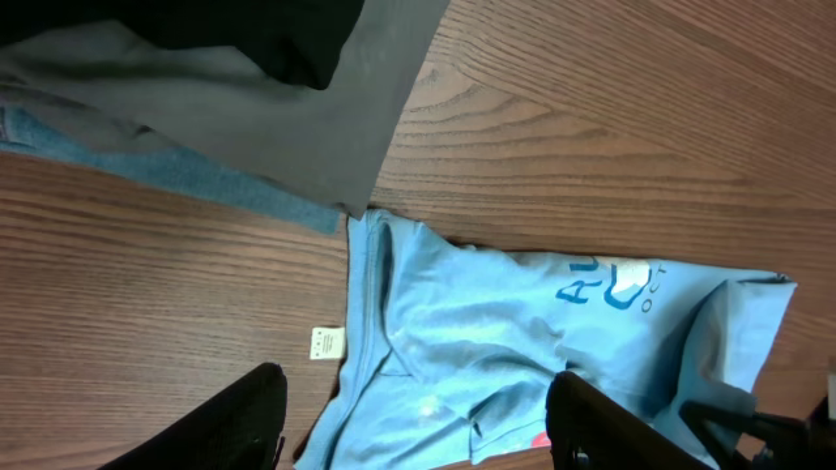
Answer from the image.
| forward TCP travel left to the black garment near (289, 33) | 9.2 cm |
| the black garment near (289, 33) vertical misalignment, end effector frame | up by 7.1 cm |
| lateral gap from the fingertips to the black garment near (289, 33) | left by 4.5 cm |
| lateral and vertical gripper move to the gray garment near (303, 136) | left by 5.2 cm, up by 2.8 cm |
